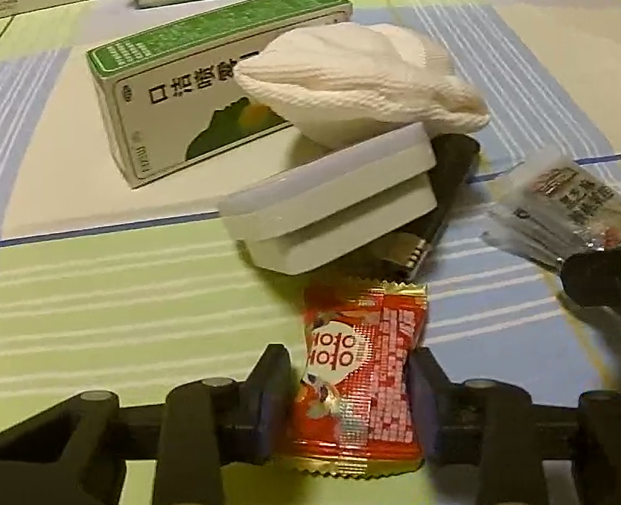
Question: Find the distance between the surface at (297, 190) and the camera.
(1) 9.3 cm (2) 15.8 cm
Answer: 2

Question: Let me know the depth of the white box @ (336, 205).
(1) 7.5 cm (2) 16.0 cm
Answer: 2

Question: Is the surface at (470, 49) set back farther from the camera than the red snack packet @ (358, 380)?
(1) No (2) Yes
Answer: 2

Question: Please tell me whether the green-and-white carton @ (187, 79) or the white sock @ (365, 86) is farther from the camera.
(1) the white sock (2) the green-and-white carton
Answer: 2

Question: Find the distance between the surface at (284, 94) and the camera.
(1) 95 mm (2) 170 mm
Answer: 2

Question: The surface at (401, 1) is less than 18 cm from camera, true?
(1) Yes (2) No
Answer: 2

